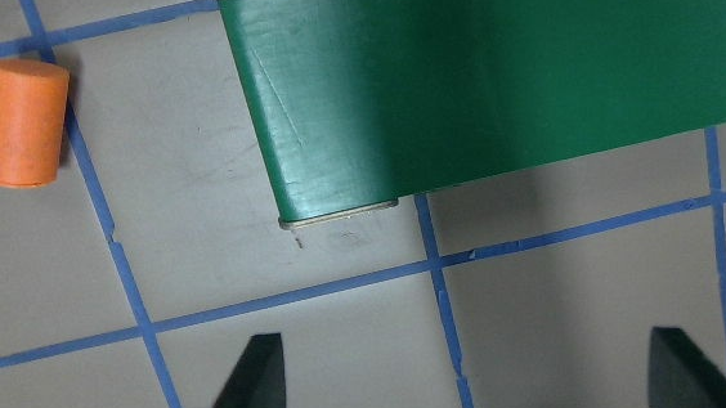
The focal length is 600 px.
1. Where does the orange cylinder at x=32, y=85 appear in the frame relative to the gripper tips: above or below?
In the frame, the orange cylinder at x=32, y=85 is above the gripper tips.
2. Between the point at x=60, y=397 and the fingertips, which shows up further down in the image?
In the image, the point at x=60, y=397 appears further down.
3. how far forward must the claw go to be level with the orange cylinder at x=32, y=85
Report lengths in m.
About 0.239 metres.
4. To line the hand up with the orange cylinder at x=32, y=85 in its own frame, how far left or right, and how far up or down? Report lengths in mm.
Move the gripper 267 millimetres left and 60 millimetres up.
